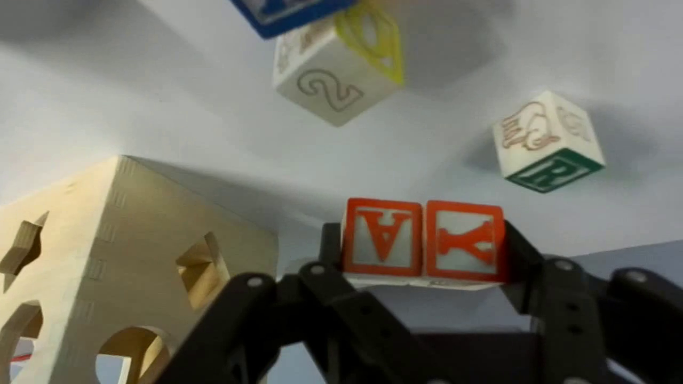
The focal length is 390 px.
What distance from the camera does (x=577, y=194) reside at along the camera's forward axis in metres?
0.252

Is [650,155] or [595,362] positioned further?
[650,155]

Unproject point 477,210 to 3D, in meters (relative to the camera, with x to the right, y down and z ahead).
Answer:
(0.051, 0.007, 0.150)

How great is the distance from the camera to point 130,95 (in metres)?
0.170

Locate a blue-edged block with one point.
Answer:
(291, 13)

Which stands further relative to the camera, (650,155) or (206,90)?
(650,155)

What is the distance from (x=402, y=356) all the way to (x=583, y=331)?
4.2 centimetres

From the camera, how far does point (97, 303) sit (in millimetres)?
180

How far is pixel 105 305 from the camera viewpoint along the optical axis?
18.3 cm

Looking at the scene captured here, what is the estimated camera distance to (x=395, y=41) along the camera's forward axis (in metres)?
0.130

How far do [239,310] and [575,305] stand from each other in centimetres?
8.4

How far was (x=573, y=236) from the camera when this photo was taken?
1.043ft

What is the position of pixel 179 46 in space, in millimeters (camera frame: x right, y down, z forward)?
(-61, -55, 146)

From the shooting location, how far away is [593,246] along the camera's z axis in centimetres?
33.7

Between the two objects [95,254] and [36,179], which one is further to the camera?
[36,179]

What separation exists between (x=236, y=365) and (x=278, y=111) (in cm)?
11.8

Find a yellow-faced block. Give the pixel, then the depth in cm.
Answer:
(339, 66), 11.5 cm

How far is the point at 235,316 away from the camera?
10.0 cm

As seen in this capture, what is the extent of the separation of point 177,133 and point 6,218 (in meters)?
0.153
